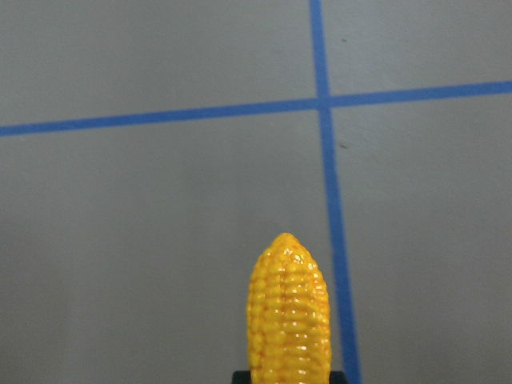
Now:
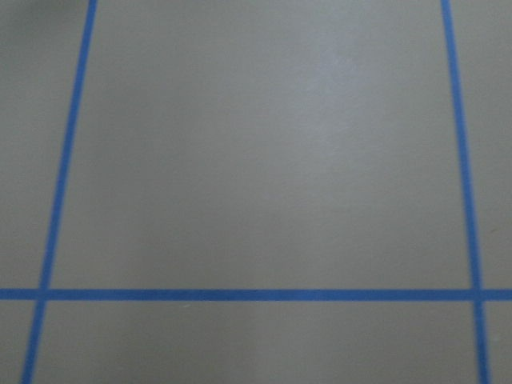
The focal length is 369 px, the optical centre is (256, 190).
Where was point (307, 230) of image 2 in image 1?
[136, 69]
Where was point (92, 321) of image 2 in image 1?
out of view
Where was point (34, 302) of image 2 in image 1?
out of view
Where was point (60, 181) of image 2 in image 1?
out of view
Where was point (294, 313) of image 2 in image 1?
[109, 145]
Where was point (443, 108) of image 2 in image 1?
out of view
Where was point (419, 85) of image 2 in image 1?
out of view
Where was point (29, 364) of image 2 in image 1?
out of view
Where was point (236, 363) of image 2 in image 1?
[45, 194]
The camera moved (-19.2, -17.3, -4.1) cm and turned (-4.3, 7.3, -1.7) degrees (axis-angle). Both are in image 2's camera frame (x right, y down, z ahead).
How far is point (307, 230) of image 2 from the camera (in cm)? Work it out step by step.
In image 1: (136, 69)
Lens distortion: small
Corrected for the turn = (136, 69) rotated by (4.3, -7.3, 1.7) degrees = (81, 26)
Parallax in x = 81 - 307 = -226 px
Pixels from centre = 81 - 256 = -175 px
Depth = (focal length * move right - pixels from centre * move ahead) / parallax = (369 * (-19.2) - (-175) * (-4.1)) / (-226) = (-7084.8 - 717.5) / (-226) = -7802.3 / (-226) = 34.5 cm
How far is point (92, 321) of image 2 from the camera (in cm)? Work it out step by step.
In image 1: out of view, so can't triangulate
Depth ≈ 32.8 cm
